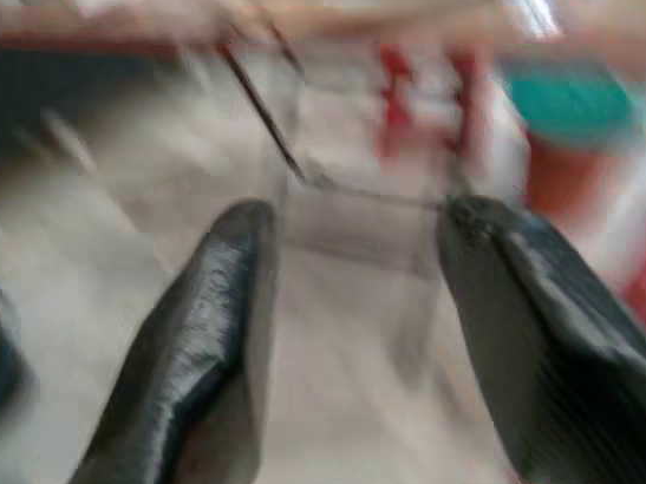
**Question:** Estimate how far from the lens the surface at (537,267) is.
Options: 2.0 centimeters | 3.6 centimeters | 6.6 centimeters | 12.1 centimeters
**Answer:** 6.6 centimeters

**Question:** What distance is there between the surface at (611,161) and the surface at (221,250)?
Options: 104.8 centimeters | 192.2 centimeters | 57.2 centimeters
**Answer:** 104.8 centimeters

**Question:** Could you estimate how far the surface at (450,215) is from the camera?
Options: 8.9 centimeters | 16.8 centimeters
**Answer:** 8.9 centimeters

